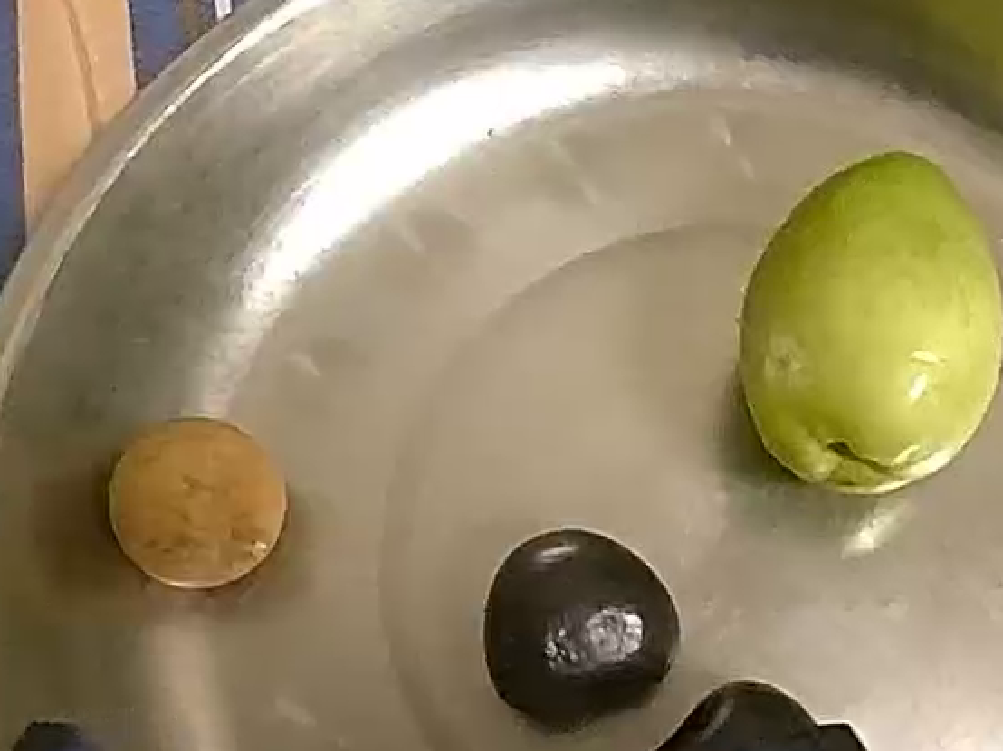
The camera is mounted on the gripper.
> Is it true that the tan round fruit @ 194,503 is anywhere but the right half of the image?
Yes
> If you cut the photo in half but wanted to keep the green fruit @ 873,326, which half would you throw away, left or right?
Left
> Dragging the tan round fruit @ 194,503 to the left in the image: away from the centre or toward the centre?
Away from the centre
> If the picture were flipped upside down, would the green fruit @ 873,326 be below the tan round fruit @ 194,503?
Yes
